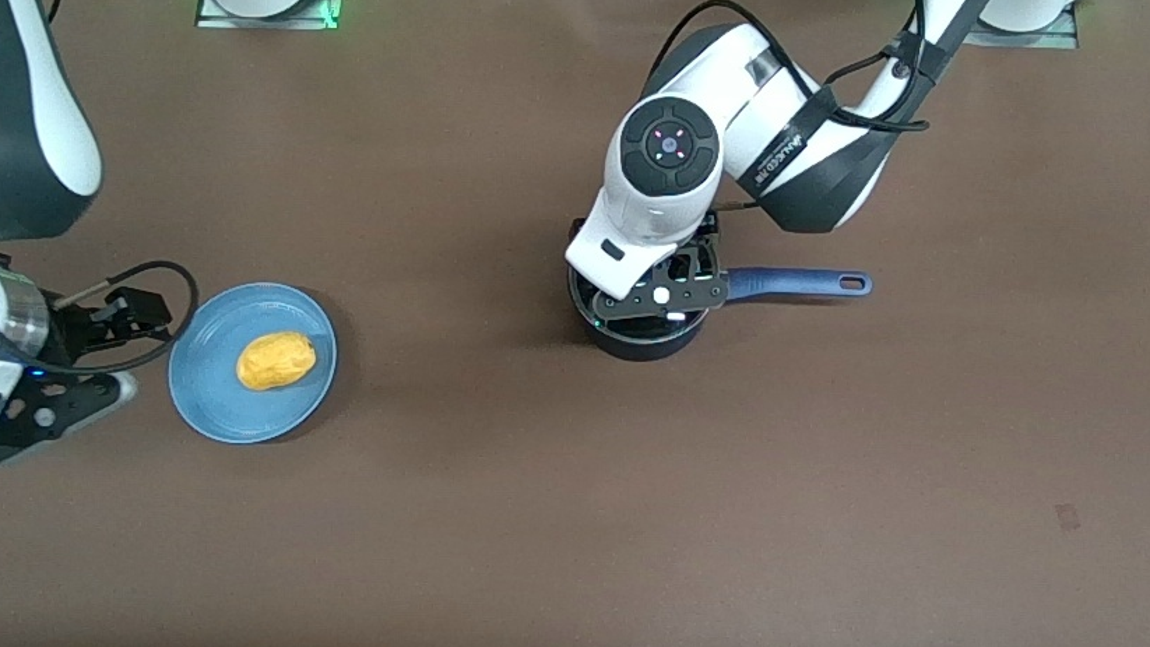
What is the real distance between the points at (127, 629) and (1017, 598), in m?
0.98
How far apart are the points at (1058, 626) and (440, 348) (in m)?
0.77
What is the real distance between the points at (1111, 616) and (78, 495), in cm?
117.3
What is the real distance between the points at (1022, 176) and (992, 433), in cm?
35.1
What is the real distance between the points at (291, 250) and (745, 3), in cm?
69.1
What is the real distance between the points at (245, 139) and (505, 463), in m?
0.56
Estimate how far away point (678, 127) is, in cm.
62.6
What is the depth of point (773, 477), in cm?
105.8
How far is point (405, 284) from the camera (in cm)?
113.6
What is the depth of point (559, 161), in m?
1.19
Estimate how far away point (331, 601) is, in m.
1.01
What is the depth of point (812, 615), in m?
1.01
